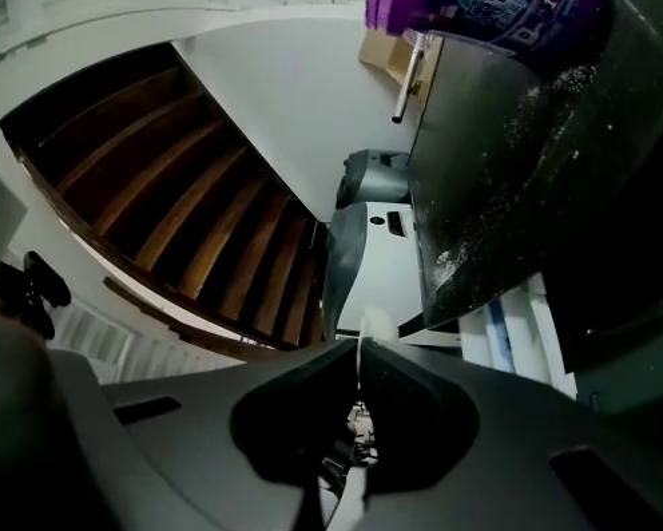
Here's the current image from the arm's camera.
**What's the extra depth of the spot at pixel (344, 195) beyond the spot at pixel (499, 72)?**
Depth difference is 1.031 m.

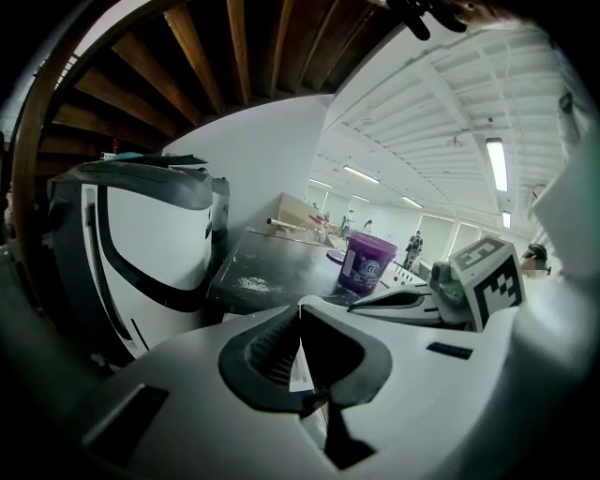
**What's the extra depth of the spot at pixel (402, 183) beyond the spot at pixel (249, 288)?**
Depth difference is 3.209 m.

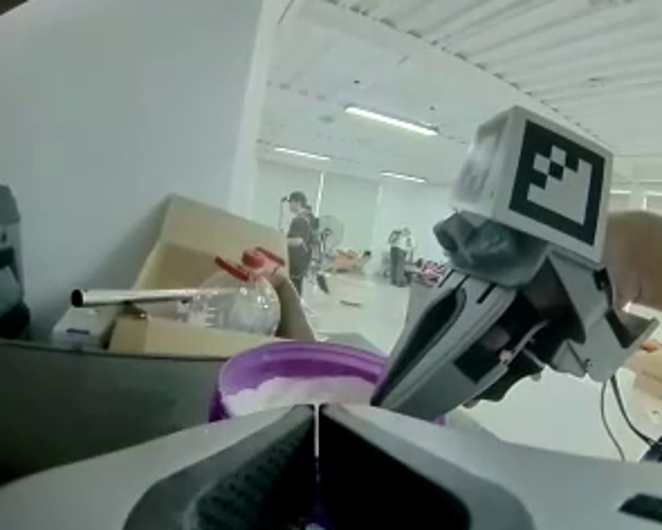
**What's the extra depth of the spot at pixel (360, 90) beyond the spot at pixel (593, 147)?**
Depth difference is 3.307 m.

